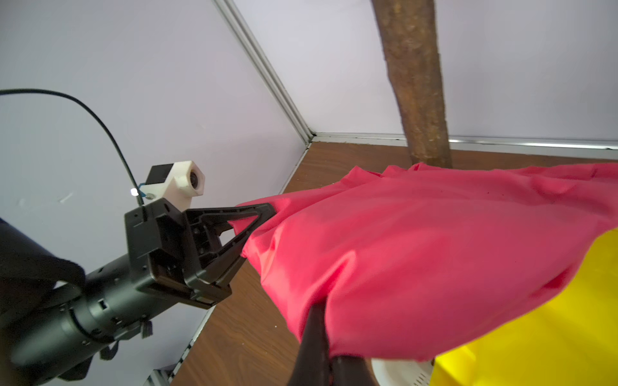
Operator: Am I right that pixel 194,17 is closer to the camera than pixel 68,70, or not?
Robot: no
Operator: Depth of pixel 493,138 from the viewer?
Robot: around 17.1 inches
Operator: How far is pixel 254,350 from where the picture was taken?
Robot: around 17.3 inches
